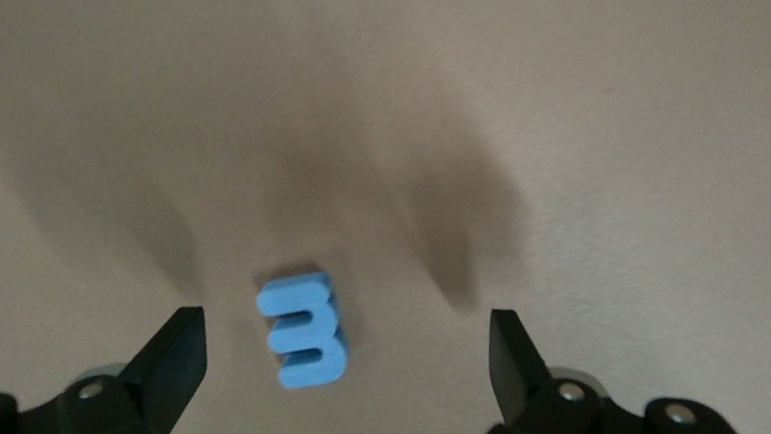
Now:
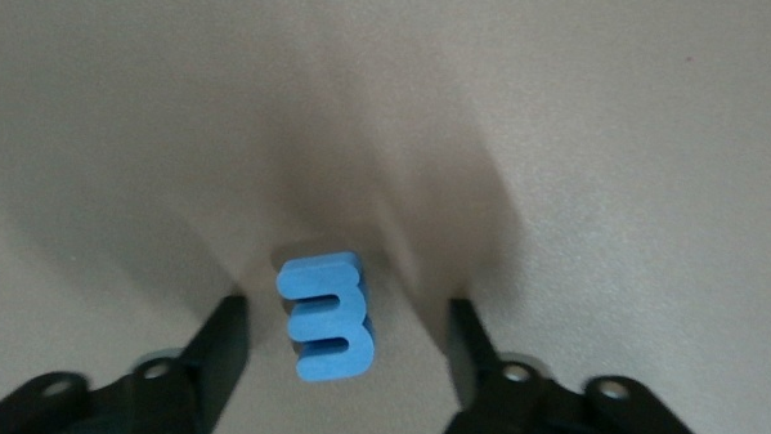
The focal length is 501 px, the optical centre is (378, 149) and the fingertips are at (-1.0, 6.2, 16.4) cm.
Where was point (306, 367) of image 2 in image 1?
[288, 376]
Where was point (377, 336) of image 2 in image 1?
[351, 345]
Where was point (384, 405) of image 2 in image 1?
[360, 409]
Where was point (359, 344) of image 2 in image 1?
[332, 354]
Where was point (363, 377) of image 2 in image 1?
[338, 384]
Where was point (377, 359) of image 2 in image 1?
[350, 367]
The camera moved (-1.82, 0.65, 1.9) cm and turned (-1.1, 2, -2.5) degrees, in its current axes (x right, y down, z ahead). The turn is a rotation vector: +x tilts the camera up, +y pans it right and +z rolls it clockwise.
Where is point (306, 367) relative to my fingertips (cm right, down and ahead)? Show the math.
Same point in image 1: (288, 376)
Lens distortion: small
Without the rotation = (288, 376) rotated by (1.1, -2, 2.5) degrees = (261, 362)
Parallax in x = 261 - 306 = -45 px
Pixels from centre = 261 - 378 = -117 px
Depth = (focal length * move right - pixels from centre * move ahead) / parallax = (501 * (-1.82) - (-117) * 1.9) / (-45) = (-911.82 - (-222.3)) / (-45) = -689.52 / (-45) = 15.3 cm
Right of the camera = (x - centre x) * depth / focal length = (306 - 378) * 15.3 / 501 = -2.2 cm
Down from the camera = (y - centre y) * depth / focal length = (367 - 149) * 15.3 / 501 = 6.7 cm
Offset = (right, down, depth) - fingertips = (-2.2, 6.7, 15.3) - (-1.0, 6.2, 16.4) = (-1.2, 0.5, -1.1) cm
Is that point where the fingertips would close? yes
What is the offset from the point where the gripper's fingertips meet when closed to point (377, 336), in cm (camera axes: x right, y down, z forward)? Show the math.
Same point in image 1: (351, 345)
Lens distortion: small
Without the rotation = (351, 345) rotated by (1.1, -2, 2.5) degrees = (325, 333)
Parallax in x = 325 - 377 = -52 px
Pixels from centre = 325 - 378 = -53 px
Depth = (focal length * move right - pixels from centre * move ahead) / parallax = (501 * (-1.82) - (-53) * 1.9) / (-52) = (-911.82 - (-100.7)) / (-52) = -811.12 / (-52) = 15.6 cm
Right of the camera = (x - centre x) * depth / focal length = (377 - 378) * 15.6 / 501 = 0.0 cm
Down from the camera = (y - centre y) * depth / focal length = (336 - 149) * 15.6 / 501 = 5.8 cm
Offset = (right, down, depth) - fingertips = (0.0, 5.8, 15.6) - (-1.0, 6.2, 16.4) = (1.0, -0.4, -0.8) cm
Is that point where the fingertips would close? yes
